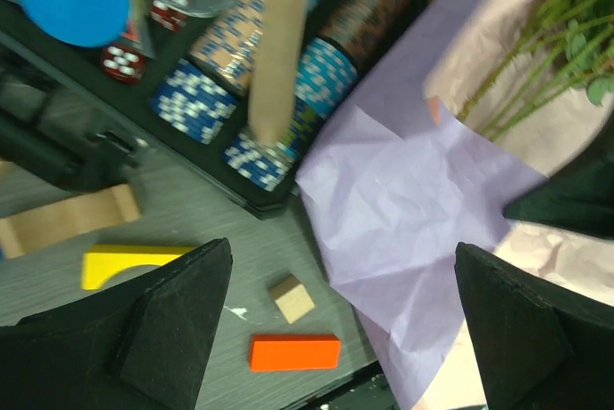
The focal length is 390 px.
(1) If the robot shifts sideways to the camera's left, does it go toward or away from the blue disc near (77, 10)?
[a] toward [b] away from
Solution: a
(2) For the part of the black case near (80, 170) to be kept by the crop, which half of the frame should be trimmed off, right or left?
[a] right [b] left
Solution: a
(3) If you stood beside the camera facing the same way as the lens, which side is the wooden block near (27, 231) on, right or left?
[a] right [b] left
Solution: b
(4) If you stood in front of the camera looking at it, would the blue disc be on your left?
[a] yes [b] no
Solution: b
